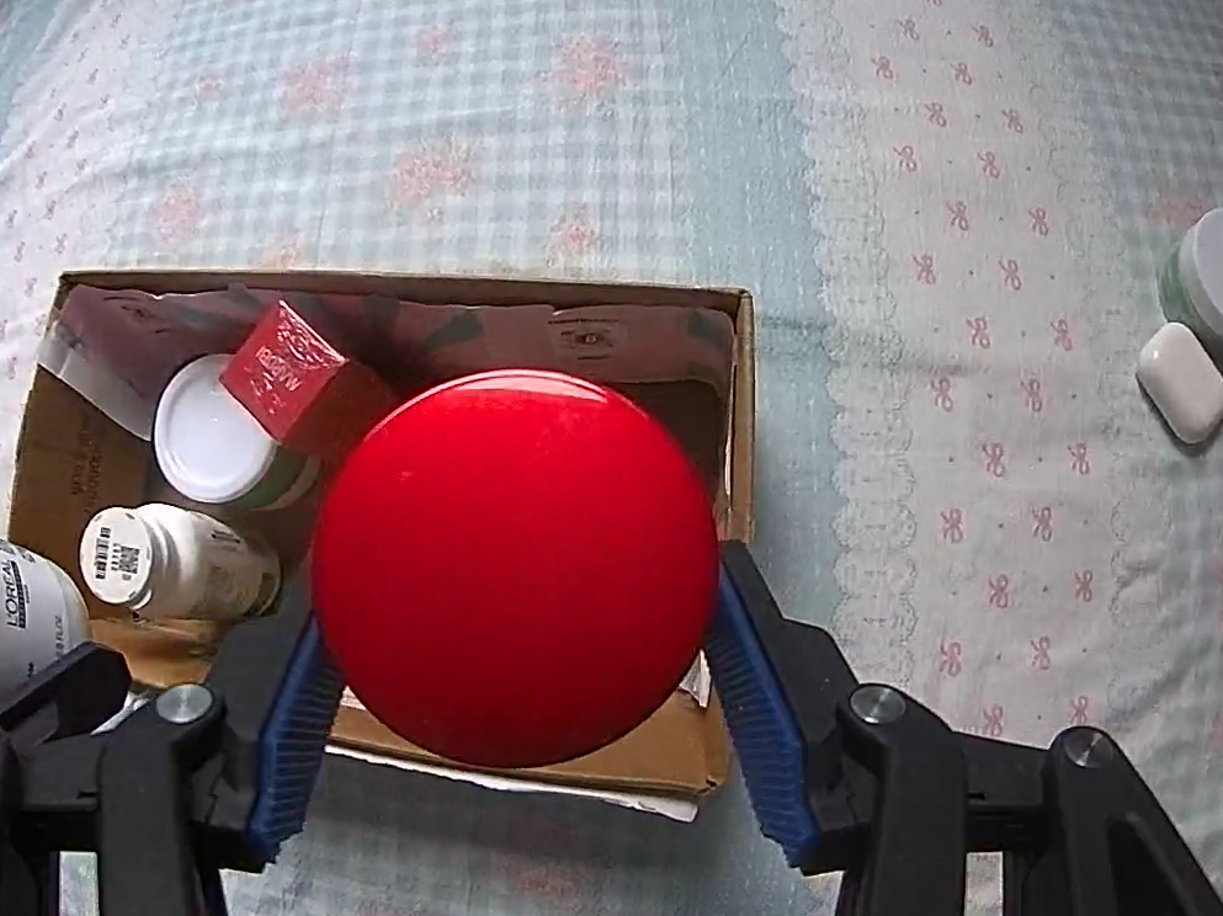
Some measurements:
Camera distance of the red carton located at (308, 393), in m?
Its depth is about 0.265 metres.

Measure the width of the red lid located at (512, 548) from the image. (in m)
Looks like 0.053 metres.

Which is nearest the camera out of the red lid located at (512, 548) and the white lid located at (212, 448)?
The red lid, it seems.

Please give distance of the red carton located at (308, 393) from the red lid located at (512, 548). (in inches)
I'd say 7.4 inches.

